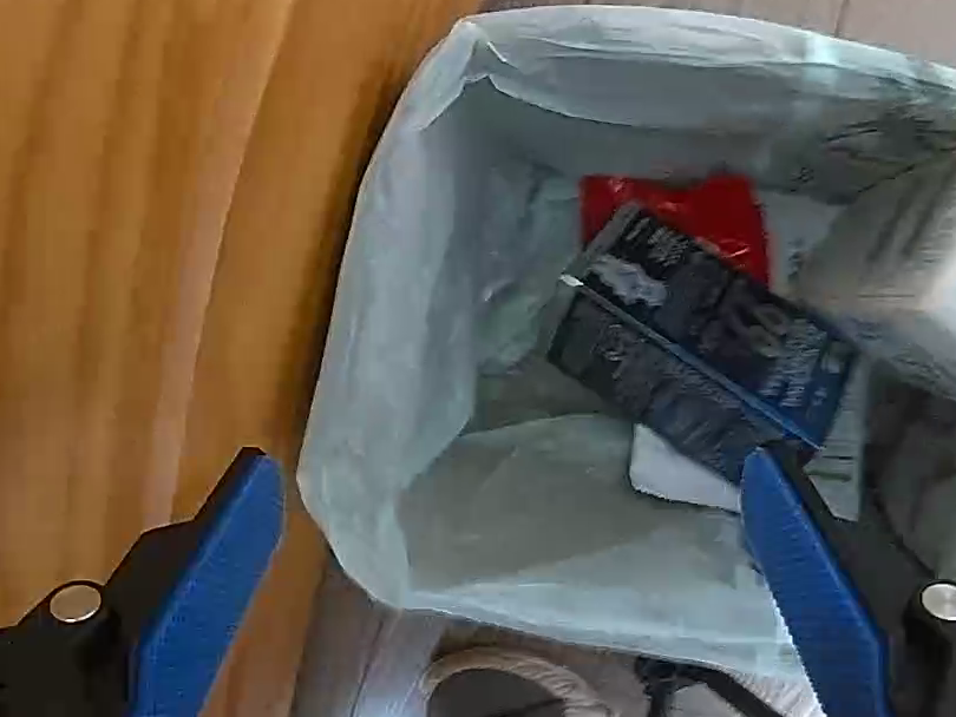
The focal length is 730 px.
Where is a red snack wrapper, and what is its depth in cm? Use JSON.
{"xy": [718, 212], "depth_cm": 30.9}
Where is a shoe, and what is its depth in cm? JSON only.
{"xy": [521, 712], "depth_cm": 37.2}
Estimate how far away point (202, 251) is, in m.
0.147
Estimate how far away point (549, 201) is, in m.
0.329
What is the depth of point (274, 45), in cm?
14.9
